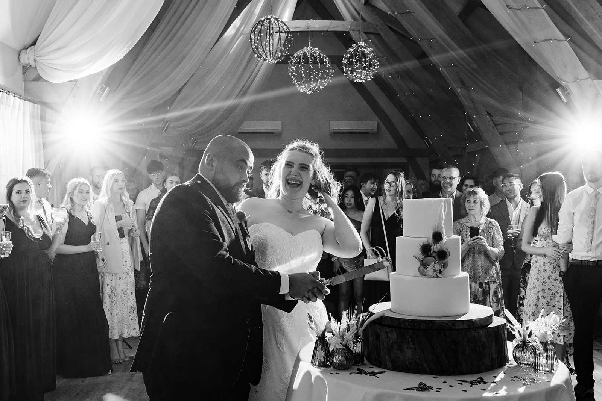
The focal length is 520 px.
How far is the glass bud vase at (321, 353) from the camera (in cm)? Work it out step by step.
Edges: (319, 336), (320, 367)
Actual size ≈ 10.5 cm
Apparent size = √((320 − 319)² + (367 − 336)²) = 31 px
Depth = focal length × actual size ÷ apparent size = 520 × 10.5 ÷ 31 = 176.1 cm
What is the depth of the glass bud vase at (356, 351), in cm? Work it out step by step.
Edges: (356, 333), (357, 365)
Actual size ≈ 10.5 cm
Apparent size = √((357 − 356)² + (365 − 333)²) = 32 px
Depth = focal length × actual size ÷ apparent size = 520 × 10.5 ÷ 32 = 170.6 cm
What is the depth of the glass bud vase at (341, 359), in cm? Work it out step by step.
Edges: (329, 359), (354, 359)
Actual size ≈ 7.8 cm
Apparent size = 354 − 329 = 25 px
Depth = focal length × actual size ÷ apparent size = 520 × 7.8 ÷ 25 = 162.2 cm
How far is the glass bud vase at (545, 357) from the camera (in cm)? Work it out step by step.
Edges: (545, 342), (545, 373)
Actual size ≈ 9.8 cm
Apparent size = 373 − 342 = 31 px
Depth = focal length × actual size ÷ apparent size = 520 × 9.8 ÷ 31 = 164.4 cm
